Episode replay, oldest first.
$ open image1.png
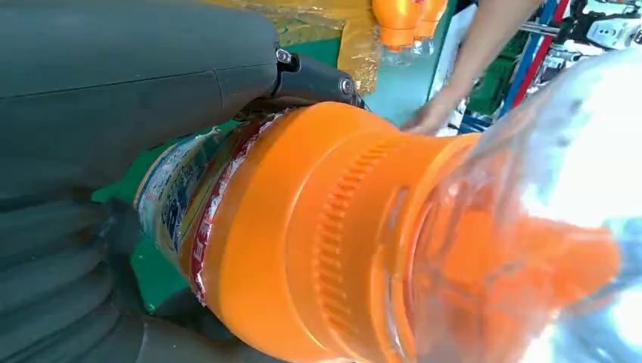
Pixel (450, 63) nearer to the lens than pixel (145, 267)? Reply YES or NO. NO
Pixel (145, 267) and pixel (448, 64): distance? Estimated: 84.4 centimeters.
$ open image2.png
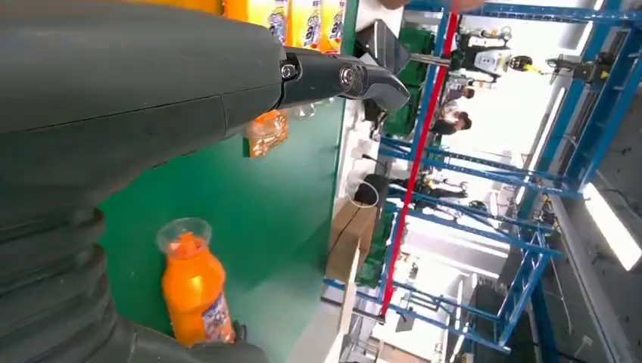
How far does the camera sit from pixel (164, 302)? The camera is 42.6 centimeters from pixel (164, 302).
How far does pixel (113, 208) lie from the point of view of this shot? Around 32.5 centimeters.
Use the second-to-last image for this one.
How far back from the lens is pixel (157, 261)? It's about 32.0 centimeters away.
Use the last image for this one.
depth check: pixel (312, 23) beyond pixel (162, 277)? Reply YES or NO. YES
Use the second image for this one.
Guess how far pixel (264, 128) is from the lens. Roughly 54.3 centimeters from the viewpoint.
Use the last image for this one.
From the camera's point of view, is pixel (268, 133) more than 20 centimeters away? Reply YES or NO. YES
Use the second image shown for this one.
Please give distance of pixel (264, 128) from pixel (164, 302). I'd say 29.7 centimeters.
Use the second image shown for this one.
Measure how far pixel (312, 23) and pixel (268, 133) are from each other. approx 18.8 centimeters
